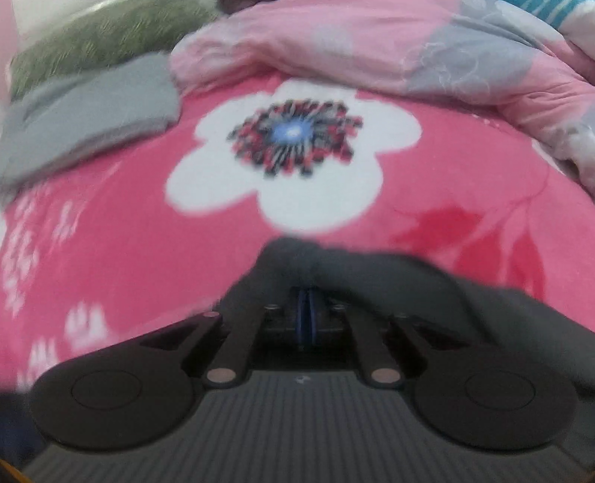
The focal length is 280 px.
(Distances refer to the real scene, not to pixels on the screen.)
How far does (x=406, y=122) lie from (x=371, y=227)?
0.15 metres

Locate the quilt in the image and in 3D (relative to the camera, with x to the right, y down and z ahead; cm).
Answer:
[336,47], at (4.4, -22.3, 26.3)

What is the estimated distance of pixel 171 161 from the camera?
244 millimetres

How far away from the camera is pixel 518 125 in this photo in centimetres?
25.2

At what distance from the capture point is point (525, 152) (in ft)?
0.74

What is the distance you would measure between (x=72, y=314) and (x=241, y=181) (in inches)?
6.66

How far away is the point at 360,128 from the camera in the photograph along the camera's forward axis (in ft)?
0.82

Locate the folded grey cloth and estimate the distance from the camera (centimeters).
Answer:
(92,118), 25.9 centimeters

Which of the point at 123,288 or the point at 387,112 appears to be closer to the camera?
the point at 123,288

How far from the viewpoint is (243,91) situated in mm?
319

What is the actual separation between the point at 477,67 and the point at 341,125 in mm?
187

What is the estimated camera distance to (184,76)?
1.015 ft

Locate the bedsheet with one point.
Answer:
(148, 230)

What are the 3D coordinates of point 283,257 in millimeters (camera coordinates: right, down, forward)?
(-7, 8, 137)

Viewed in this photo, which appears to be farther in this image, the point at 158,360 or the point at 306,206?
the point at 306,206

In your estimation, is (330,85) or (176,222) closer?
(176,222)

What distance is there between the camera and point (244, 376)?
0.195ft

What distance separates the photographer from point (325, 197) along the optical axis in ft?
0.67

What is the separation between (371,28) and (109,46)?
1.391 feet

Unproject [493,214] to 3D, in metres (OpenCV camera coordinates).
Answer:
(0.156, -0.020, 0.182)
